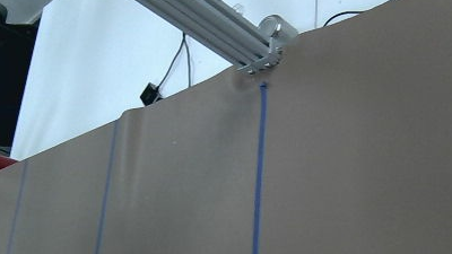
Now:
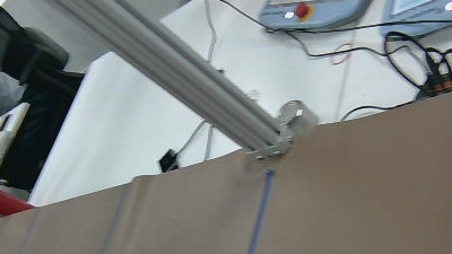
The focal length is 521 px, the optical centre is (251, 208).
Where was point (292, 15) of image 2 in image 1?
out of view
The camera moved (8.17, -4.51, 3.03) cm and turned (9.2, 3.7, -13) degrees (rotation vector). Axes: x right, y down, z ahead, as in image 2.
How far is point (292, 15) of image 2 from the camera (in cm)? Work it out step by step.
Match in image 1: out of view, so can't triangulate
Estimated depth ≈ 97.0 cm
